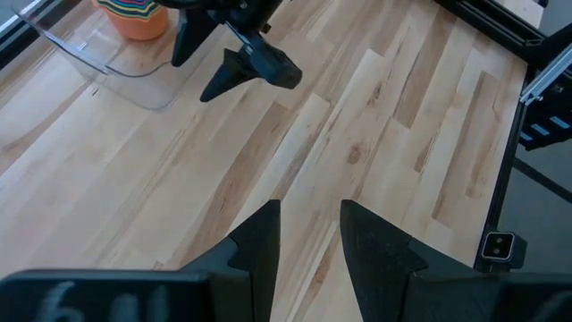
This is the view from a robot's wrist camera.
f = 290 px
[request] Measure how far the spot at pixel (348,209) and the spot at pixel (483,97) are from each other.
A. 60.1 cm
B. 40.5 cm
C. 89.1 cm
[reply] A
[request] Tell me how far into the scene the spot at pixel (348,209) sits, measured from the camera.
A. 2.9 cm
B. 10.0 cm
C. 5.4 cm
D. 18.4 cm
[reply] B
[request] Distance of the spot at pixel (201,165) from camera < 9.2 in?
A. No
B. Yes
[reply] A
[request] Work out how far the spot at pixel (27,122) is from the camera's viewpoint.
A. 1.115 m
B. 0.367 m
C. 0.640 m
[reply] B
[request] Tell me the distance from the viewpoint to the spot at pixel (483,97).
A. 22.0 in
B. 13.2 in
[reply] A
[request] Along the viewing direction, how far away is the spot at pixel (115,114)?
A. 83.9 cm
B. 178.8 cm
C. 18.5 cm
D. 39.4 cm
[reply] D
